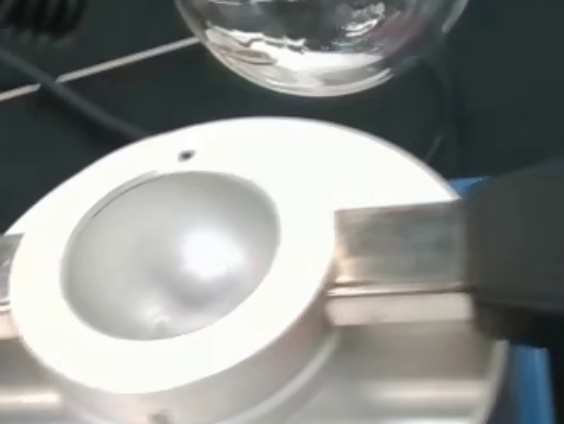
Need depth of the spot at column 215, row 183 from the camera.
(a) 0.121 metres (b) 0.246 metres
b

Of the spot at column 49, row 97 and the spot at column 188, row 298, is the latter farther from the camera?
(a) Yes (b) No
b

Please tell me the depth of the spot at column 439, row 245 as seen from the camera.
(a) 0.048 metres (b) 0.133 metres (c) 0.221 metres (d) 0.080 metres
c

